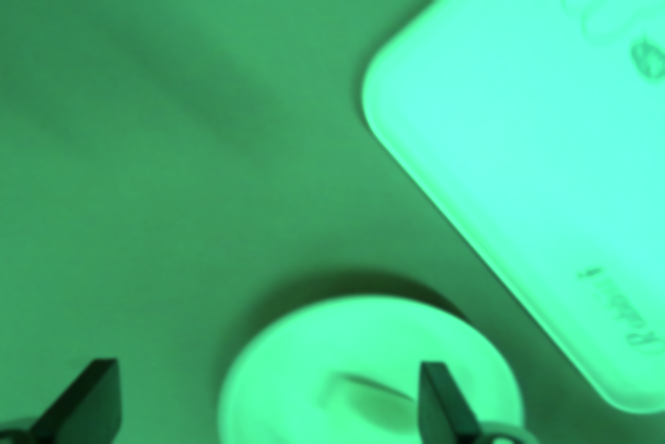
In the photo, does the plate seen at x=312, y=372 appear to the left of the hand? No.
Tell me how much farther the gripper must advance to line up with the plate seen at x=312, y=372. ~16.9 centimeters.
